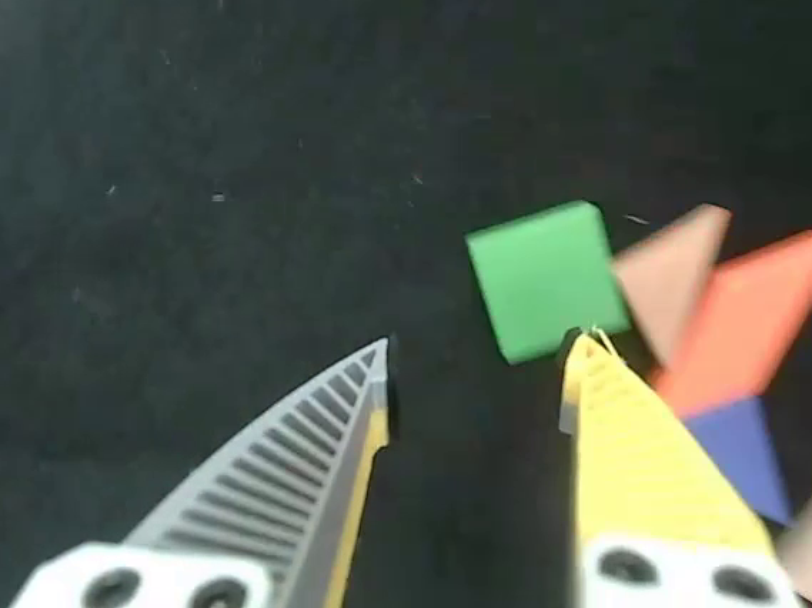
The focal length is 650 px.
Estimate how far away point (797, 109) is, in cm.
16.9
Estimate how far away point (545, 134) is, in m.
0.167
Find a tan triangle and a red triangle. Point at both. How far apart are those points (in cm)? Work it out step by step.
Tan triangle: at (662, 273), depth ~ 17.1 cm
Red triangle: at (761, 297), depth ~ 17.6 cm
Gap across the image ~ 2.9 cm
Depth gap = 17.6 - 17.1 = 0.5 cm
Distance = sqrt(gap across the image**2 + depth gap**2) = sqrt(2.9**2 + 0.5**2) = 2.9 cm
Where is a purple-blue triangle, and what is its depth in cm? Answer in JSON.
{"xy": [732, 433], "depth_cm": 18.6}
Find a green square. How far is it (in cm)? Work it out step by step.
Location: (541, 266)
Opposite edges: (483, 301), (609, 263)
Span in the image = sqrt((609 - 483)**2 + (301 - 263)**2) = 132 px
Actual span ~ 3.4 cm
Depth = focal length * actual span / span in the image = 650 * 3.4 / 132 = 16.7 cm
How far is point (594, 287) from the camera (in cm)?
16.9
